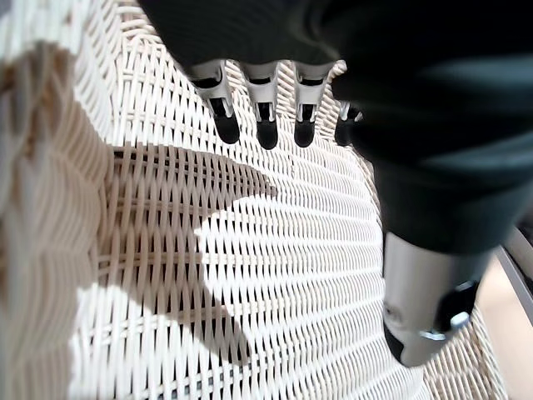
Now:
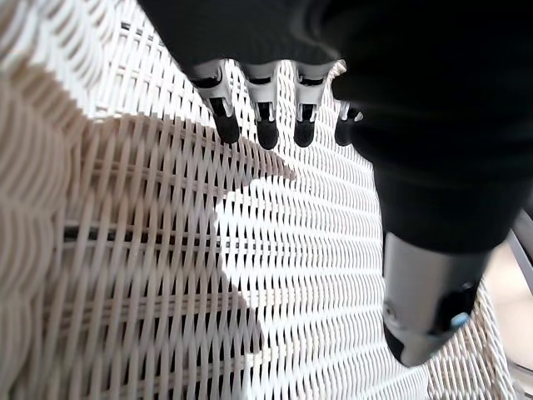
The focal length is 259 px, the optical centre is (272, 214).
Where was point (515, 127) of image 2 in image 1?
on the gripper
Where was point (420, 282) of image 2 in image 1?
on the gripper
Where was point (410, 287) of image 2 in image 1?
on the gripper
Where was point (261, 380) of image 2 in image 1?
out of view
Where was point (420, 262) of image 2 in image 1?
on the gripper
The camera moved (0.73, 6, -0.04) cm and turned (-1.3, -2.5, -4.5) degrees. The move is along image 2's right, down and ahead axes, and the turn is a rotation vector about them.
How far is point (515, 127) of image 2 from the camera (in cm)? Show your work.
Match in image 1: it moves with the camera, so can't triangulate
Depth by eye ≈ 4.5 cm
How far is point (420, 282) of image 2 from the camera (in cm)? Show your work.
Match in image 1: it moves with the camera, so can't triangulate
Depth by eye ≈ 6.9 cm
